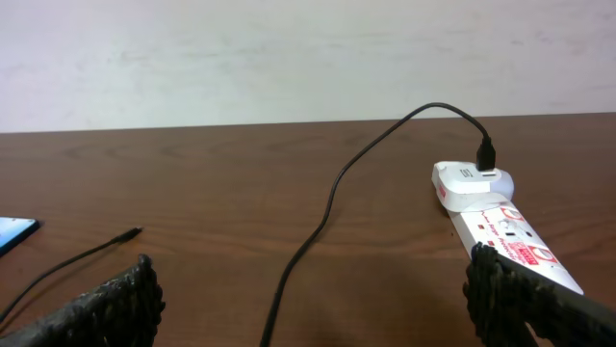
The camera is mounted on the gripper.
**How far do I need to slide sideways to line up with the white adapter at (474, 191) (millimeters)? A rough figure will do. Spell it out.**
One hundred sixty-seven millimetres to the right.

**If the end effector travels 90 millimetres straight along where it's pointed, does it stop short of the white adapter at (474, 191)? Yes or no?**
Yes.

